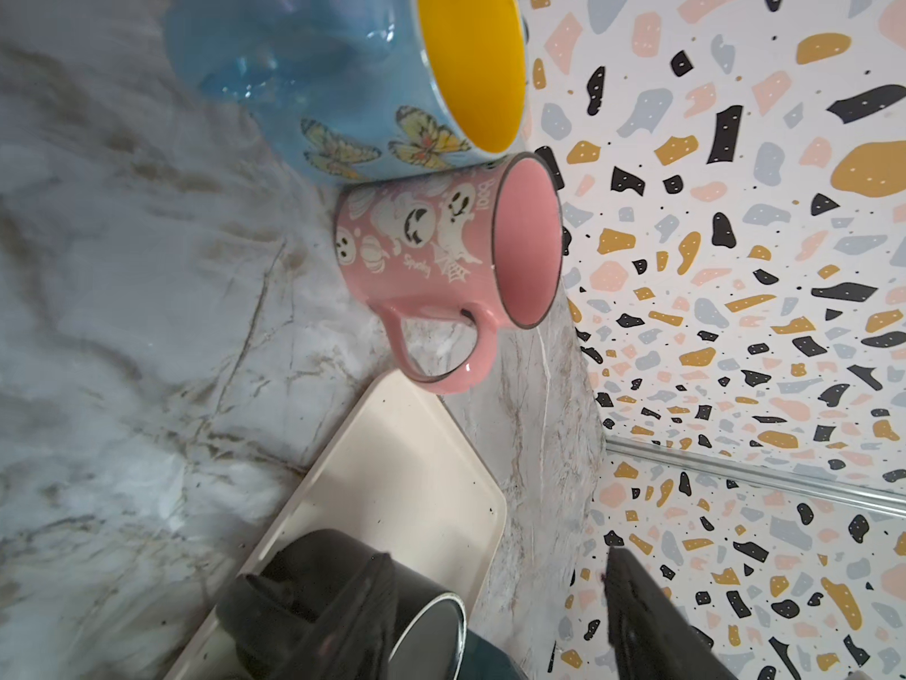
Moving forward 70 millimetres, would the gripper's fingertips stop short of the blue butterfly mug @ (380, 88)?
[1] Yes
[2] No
1
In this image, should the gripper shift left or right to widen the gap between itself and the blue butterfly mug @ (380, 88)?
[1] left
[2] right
2
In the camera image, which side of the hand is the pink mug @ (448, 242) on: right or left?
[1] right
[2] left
2
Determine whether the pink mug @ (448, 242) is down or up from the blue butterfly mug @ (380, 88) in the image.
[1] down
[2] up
1
